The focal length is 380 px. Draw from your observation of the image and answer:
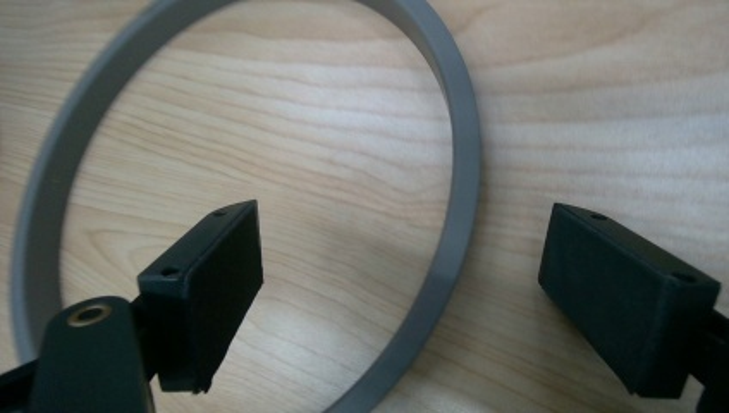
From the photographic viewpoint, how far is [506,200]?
4.54 inches

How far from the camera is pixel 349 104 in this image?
5.70 inches

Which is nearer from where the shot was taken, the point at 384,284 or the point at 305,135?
the point at 384,284

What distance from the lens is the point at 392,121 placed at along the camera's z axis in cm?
13.6

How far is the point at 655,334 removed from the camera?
2.38 inches

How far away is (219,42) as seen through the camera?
182mm

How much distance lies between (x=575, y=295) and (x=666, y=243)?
0.135 feet

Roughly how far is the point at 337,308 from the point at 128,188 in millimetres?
123

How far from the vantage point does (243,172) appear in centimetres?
15.4

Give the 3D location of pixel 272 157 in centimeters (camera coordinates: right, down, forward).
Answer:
(-3.7, -2.0, 15.1)

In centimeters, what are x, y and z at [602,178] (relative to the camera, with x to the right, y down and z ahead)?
(6.9, -0.8, 10.8)

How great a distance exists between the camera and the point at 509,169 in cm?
11.7

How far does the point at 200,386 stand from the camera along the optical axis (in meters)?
0.069

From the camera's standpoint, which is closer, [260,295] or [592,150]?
[592,150]

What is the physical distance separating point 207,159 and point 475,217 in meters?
0.116

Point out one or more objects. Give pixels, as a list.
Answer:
- ring [258, 172]

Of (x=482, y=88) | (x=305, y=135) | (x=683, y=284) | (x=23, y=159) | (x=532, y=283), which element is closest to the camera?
(x=683, y=284)

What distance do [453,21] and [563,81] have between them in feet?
0.153
